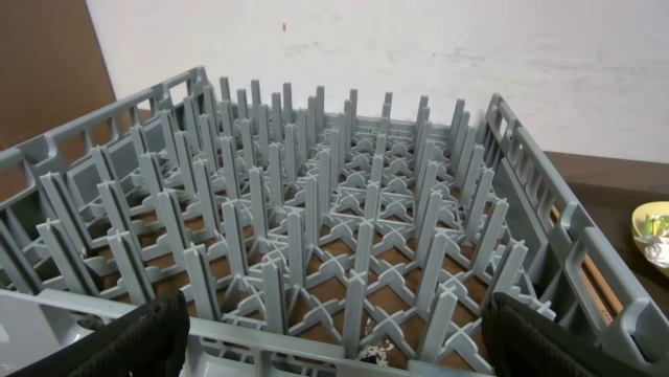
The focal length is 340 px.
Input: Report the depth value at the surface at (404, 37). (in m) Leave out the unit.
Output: 0.525
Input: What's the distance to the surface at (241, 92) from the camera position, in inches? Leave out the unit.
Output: 22.5
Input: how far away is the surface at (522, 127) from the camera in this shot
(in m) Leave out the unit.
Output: 0.395
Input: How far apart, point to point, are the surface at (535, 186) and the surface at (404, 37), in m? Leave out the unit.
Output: 0.315
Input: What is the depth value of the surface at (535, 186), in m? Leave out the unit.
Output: 0.335
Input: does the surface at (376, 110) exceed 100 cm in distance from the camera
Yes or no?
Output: No
